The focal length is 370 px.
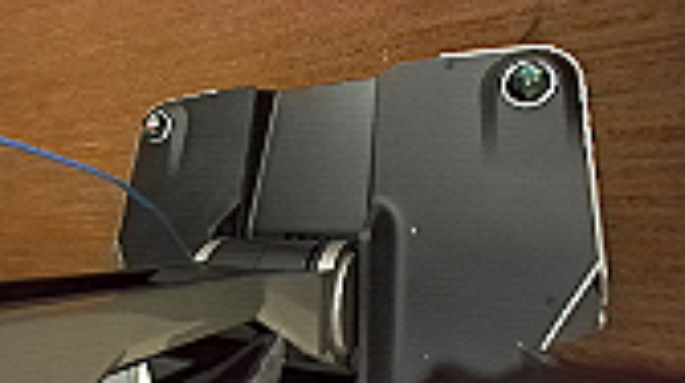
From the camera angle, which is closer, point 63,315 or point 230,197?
point 63,315

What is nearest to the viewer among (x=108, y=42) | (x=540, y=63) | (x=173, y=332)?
(x=173, y=332)

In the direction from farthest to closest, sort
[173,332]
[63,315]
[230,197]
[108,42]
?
[108,42]
[230,197]
[173,332]
[63,315]

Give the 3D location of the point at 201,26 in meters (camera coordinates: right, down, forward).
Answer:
(-0.350, -0.415, 0.921)

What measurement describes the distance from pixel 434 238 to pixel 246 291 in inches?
8.94

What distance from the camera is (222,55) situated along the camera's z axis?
904 millimetres

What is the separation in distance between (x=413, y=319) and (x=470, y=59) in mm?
309

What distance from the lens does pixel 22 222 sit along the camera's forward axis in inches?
43.36

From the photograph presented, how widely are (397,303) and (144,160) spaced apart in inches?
18.07

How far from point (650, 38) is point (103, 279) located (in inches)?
30.63

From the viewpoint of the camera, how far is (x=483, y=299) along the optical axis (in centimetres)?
37.8

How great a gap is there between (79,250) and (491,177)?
1082 millimetres

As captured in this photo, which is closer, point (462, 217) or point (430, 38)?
point (462, 217)

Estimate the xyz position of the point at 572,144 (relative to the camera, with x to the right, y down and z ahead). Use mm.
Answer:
(240, -49, 382)

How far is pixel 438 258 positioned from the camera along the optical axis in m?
0.40

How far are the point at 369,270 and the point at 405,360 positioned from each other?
0.10 meters

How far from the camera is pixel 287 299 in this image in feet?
0.97

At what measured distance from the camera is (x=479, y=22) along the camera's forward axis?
2.224ft

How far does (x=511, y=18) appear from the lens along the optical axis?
2.159ft

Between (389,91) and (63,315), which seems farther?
(389,91)

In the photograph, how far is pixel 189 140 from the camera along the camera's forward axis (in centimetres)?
57.0

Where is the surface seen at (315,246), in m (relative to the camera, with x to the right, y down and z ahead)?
(-0.026, 0.055, 0.369)

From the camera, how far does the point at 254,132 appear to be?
1.764 feet
